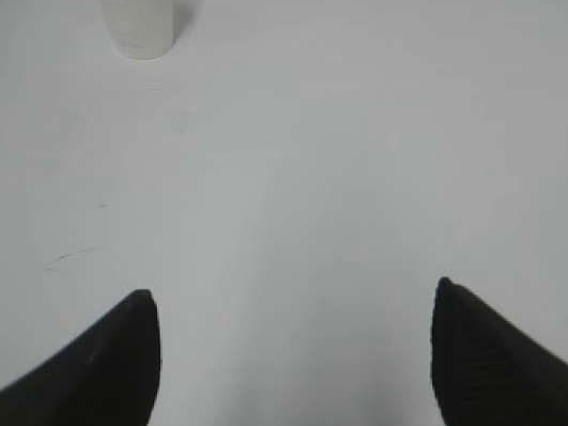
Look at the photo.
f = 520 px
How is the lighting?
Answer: Soft and fairly even
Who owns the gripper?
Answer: Can't tell from the photo
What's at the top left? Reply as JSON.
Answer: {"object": "white, rounded object, partly out of view, probably a cup"}
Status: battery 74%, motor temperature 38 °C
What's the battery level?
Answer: The battery level is 74%.
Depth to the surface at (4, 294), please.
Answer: around 13.2 inches
